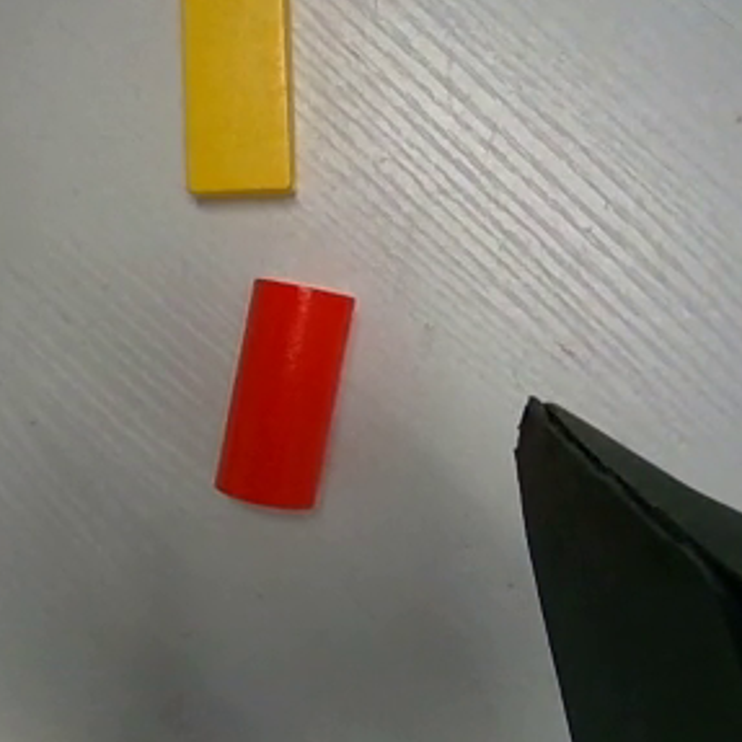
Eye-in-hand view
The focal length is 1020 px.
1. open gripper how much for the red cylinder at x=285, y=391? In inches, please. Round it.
It's about 1 in across.
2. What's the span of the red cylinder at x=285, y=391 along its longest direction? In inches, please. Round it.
Around 2 in, longest side.
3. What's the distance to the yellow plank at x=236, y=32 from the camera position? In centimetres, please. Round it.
It's roughly 24 cm from the lens.
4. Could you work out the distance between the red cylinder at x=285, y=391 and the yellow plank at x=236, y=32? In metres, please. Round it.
Roughly 0.08 m.
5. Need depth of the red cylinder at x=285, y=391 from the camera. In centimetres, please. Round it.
It's about 23 cm away.
